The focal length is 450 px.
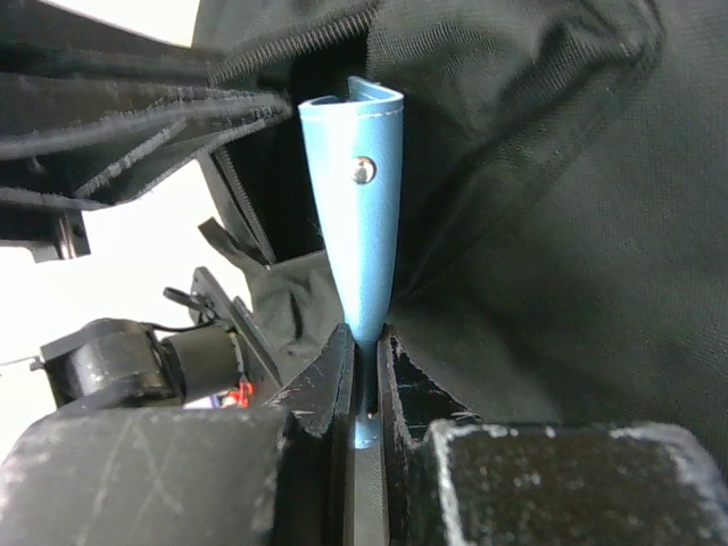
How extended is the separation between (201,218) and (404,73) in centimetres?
38.2

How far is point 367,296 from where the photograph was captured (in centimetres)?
11.7

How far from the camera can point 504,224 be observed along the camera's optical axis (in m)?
0.138

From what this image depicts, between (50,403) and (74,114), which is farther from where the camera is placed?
(50,403)

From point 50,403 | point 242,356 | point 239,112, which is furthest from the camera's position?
point 242,356

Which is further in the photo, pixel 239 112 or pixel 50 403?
pixel 50 403

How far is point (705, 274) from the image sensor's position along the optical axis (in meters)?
0.111

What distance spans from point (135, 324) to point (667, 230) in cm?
36.2

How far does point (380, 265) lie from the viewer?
0.373 ft

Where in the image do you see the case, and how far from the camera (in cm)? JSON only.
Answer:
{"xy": [358, 205], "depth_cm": 10.6}

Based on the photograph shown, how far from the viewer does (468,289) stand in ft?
0.523

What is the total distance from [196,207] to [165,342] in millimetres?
151

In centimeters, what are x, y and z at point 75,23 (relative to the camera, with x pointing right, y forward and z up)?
(-7.7, 11.5, 6.7)

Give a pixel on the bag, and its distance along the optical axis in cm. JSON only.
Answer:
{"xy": [546, 228], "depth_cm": 12.9}

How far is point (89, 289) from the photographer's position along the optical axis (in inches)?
24.00

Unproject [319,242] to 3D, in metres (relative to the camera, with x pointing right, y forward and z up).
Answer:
(-0.025, 0.208, 0.017)

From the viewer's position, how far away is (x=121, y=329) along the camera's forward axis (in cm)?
34.4

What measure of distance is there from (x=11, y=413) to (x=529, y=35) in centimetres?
37.4

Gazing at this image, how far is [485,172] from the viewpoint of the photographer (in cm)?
13.3
